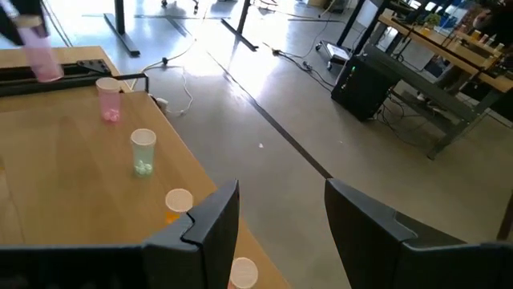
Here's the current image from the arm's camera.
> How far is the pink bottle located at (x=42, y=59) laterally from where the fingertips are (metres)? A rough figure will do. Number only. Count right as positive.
-0.24
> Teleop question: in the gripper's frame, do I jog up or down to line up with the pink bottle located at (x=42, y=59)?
up
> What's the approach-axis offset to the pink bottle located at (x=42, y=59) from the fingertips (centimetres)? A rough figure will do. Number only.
19
